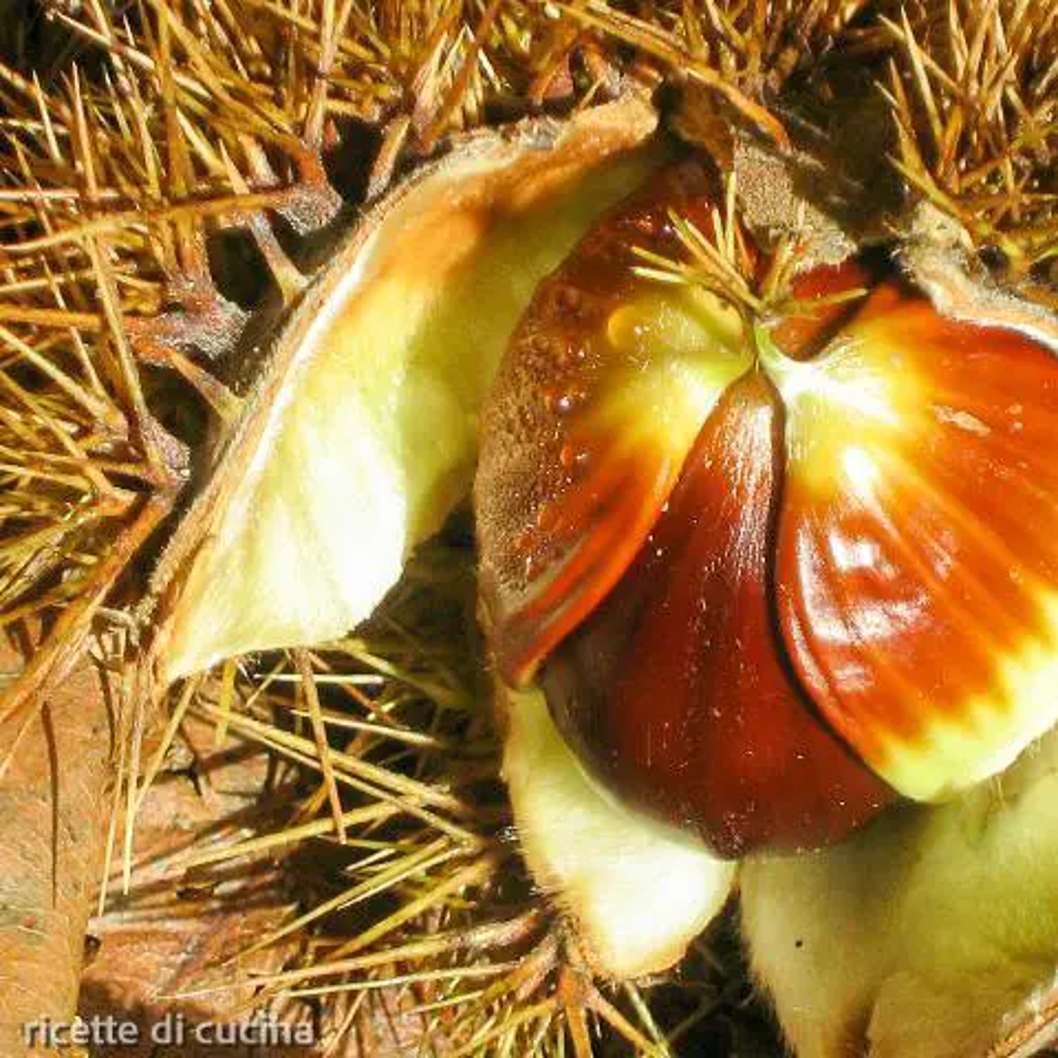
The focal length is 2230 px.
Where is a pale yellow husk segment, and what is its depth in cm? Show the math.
Pixel: (382, 393)
Edges: (179, 675), (589, 120)
Size in the image = √((589 - 179)² + (675 - 120)²) = 690 px
Physical size ≈ 4.2 cm
Distance from the camera = focal length × physical size / size in the image = 2230 × 4.2 / 690 = 13.6 cm
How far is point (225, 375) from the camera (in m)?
0.129
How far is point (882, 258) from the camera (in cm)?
12.6
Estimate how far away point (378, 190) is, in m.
0.126
